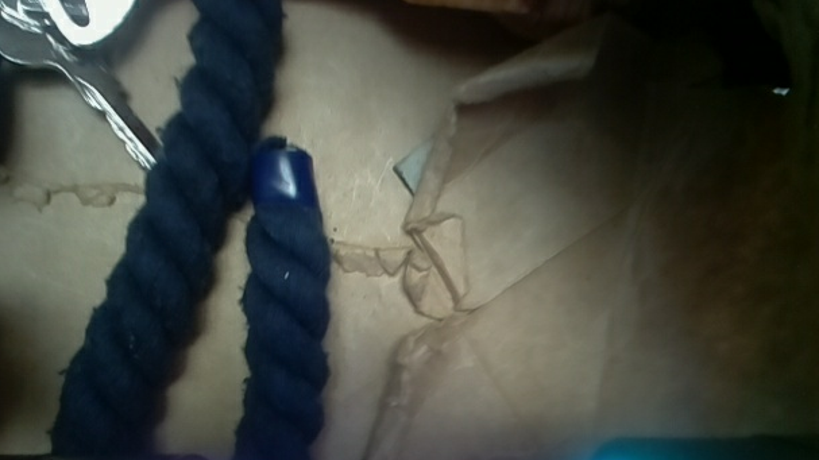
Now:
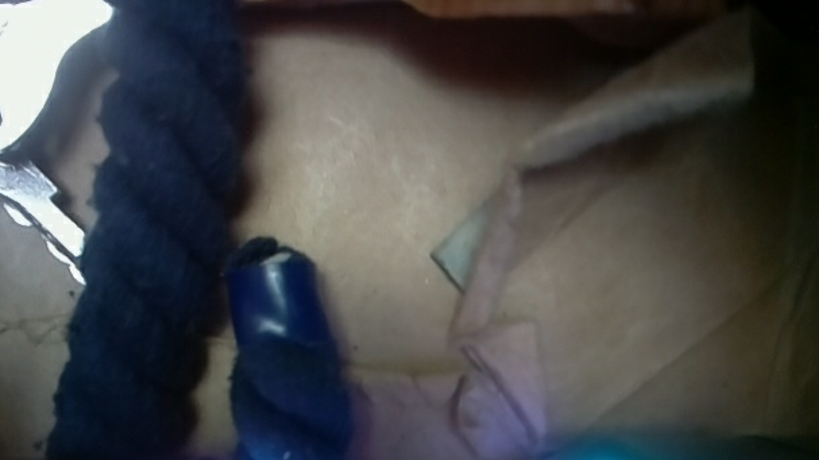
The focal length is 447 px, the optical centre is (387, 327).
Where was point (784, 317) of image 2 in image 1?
[630, 233]
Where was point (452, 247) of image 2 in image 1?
[408, 163]
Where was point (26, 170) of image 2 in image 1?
[97, 66]
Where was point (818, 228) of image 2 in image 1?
[657, 174]
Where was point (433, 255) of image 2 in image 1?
[395, 168]
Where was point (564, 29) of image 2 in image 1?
[496, 24]
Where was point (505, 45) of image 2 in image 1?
[455, 30]
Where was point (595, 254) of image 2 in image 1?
[504, 177]
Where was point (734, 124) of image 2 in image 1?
[604, 100]
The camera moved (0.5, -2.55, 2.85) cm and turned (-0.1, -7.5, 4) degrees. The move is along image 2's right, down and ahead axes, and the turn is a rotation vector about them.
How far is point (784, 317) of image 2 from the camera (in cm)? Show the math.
In image 1: (630, 233)
Lens distortion: too large to triangulate
Depth by eye ≈ 6.7 cm
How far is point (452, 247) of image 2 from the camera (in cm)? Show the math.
In image 1: (408, 163)
Lens distortion: small
With the camera's turn undone = (408, 163) rotated by (0.1, 7.5, -4) degrees = (456, 157)
Disparity in y = 157 - 247 = -90 px
Pixels from centre = 157 - 327 = -170 px
Depth = (focal length × move down - pixels from centre × move ahead) / disparity = (447 × (-2.55) - (-170) × 2.85) / (-90) = (-1139.85 - (-484.5)) / (-90) = -655.35 / (-90) = 7.3 cm
